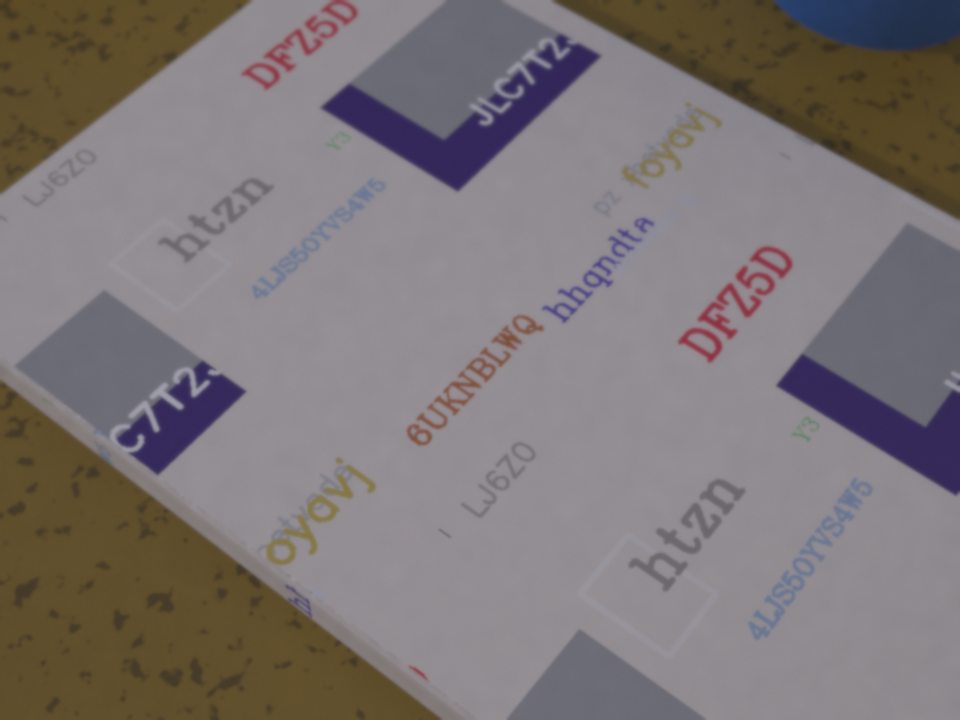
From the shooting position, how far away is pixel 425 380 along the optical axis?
11.57 inches

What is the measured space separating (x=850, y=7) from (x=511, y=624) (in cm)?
18.1

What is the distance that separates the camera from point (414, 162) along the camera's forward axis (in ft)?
1.073

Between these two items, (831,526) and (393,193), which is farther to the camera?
(393,193)

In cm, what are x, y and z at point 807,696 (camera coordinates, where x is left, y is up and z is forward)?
(-5.8, -5.9, 25.7)

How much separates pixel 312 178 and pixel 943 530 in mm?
152

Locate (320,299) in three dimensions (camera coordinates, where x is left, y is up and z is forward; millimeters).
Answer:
(33, 13, 305)

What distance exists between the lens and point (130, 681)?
267 mm

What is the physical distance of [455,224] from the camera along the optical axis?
317 millimetres

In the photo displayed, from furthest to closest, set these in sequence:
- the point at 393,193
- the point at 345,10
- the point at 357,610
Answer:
the point at 345,10 → the point at 393,193 → the point at 357,610

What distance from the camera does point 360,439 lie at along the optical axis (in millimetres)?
286

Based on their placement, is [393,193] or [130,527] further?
[393,193]

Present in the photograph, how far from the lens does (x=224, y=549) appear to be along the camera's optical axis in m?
0.281

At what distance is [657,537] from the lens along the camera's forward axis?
0.902ft

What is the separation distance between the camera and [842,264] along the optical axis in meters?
0.313

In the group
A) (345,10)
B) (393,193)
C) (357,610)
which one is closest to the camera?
(357,610)

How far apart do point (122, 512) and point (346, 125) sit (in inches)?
4.06

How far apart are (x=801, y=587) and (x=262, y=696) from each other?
101mm

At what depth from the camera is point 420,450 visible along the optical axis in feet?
0.934

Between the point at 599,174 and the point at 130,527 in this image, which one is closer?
the point at 130,527

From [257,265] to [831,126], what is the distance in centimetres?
14.1

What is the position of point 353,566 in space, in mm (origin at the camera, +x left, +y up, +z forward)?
(23, -38, 270)

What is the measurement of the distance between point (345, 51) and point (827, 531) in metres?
0.160
